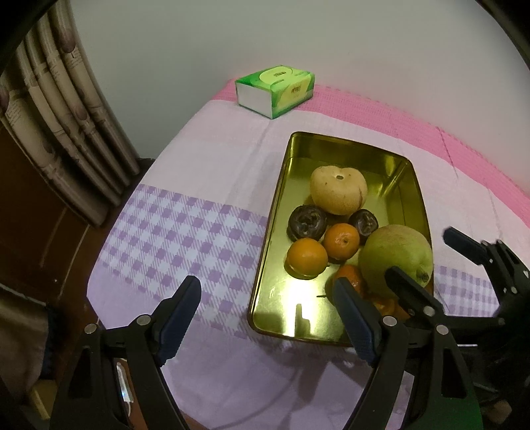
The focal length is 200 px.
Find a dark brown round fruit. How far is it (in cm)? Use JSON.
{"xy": [308, 218], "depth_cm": 20.5}
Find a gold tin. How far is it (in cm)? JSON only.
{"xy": [286, 306], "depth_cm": 18.9}
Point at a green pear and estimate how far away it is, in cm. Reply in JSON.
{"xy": [398, 245], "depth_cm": 12.7}
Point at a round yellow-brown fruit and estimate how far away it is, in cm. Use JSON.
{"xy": [339, 190], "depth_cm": 19.8}
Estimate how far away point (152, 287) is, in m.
0.200
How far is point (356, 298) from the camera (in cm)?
8.6
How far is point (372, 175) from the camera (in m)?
0.265
